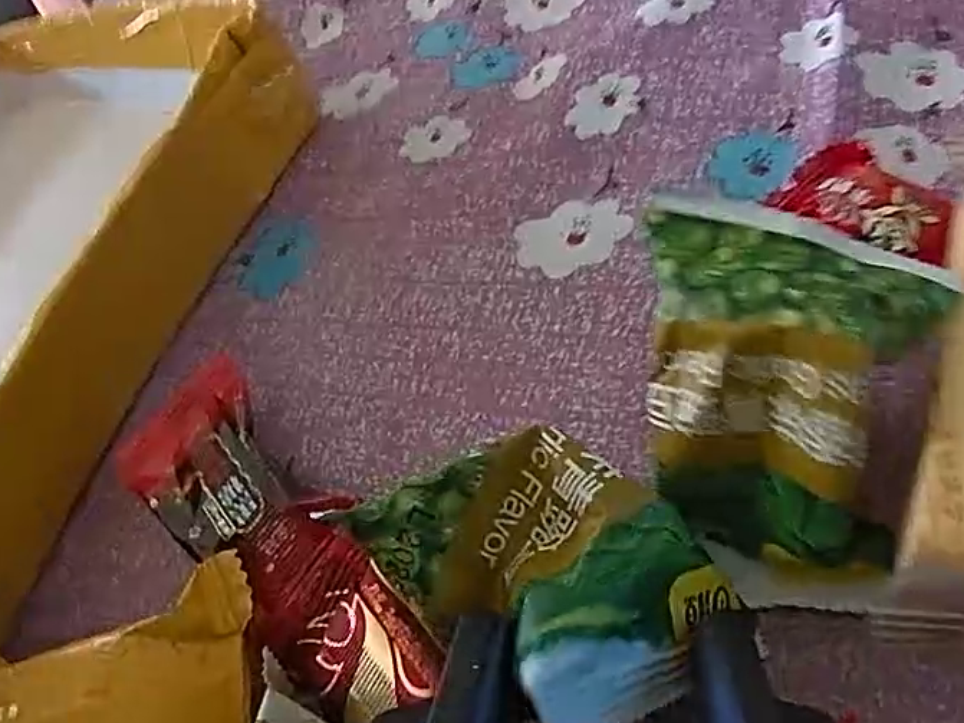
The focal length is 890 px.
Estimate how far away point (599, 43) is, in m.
0.219
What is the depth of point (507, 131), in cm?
21.8
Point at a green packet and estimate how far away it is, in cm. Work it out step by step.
Position in the image: (776, 318)
Edge pixels: (728, 545), (812, 221)
Size in pixels = √((812 - 728)² + (545 - 221)²) = 335 px
Actual size ≈ 5.2 cm
Distance from the camera = focal length × actual size / size in pixels = 890 × 5.2 / 335 = 13.8 cm
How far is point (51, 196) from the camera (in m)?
0.278
